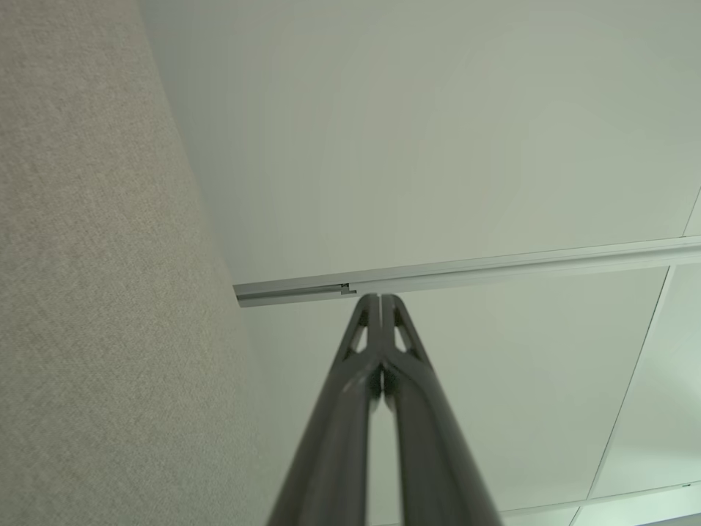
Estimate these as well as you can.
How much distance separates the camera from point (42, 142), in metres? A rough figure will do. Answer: ~0.18 m
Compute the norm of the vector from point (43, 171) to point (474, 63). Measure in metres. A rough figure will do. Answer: ~0.48 m
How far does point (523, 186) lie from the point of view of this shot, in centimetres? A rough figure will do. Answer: ~55 cm
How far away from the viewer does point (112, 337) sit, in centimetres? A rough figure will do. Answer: ~22 cm
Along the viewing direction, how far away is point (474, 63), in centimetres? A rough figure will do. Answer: ~47 cm
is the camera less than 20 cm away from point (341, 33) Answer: no
